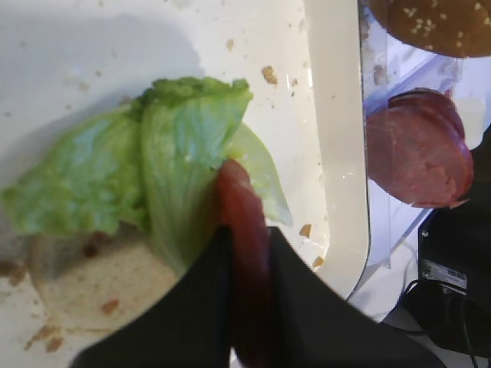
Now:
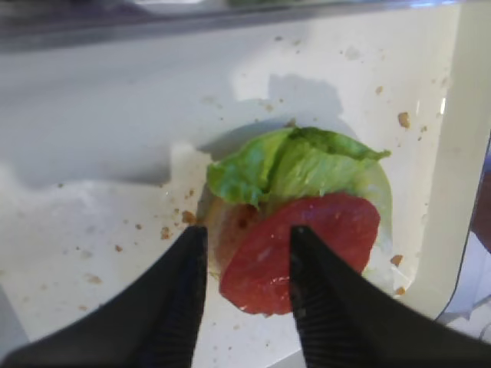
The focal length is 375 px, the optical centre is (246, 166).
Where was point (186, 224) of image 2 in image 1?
[7, 276]
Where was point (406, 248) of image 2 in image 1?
[313, 215]
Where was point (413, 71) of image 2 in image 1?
[264, 16]
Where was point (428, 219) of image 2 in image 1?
[326, 179]
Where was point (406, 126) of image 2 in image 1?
[274, 82]
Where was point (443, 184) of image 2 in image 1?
[330, 138]
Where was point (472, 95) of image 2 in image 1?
[332, 33]
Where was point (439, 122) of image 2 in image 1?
[309, 71]
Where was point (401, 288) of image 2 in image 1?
[319, 258]
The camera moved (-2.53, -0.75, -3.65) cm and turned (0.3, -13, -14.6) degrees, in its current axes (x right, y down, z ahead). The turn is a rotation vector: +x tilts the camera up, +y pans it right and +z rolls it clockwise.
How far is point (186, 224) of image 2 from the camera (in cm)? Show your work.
In image 1: (7, 276)
Lens distortion: small
Without the rotation = (7, 276) rotated by (-0.3, 13, 14.6) degrees = (95, 219)
Parallax in x = 95 - 186 = -91 px
Pixels from centre = 95 - 246 = -151 px
Depth = (focal length * move right - pixels from centre * move ahead) / parallax = (375 * (-2.53) - (-151) * (-3.65)) / (-91) = (-948.75 - 551.15) / (-91) = -1499.9 / (-91) = 16.5 cm
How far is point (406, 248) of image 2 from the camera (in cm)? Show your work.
In image 1: (313, 215)
Lens distortion: small
Without the rotation = (313, 215) rotated by (-0.3, 13, 14.6) degrees = (389, 248)
Parallax in x = 389 - 406 = -17 px
Pixels from centre = 389 - 246 = 143 px
Depth = (focal length * move right - pixels from centre * move ahead) / parallax = (375 * (-2.53) - 143 * (-3.65)) / (-17) = (-948.75 - (-521.95)) / (-17) = -426.8 / (-17) = 25.1 cm
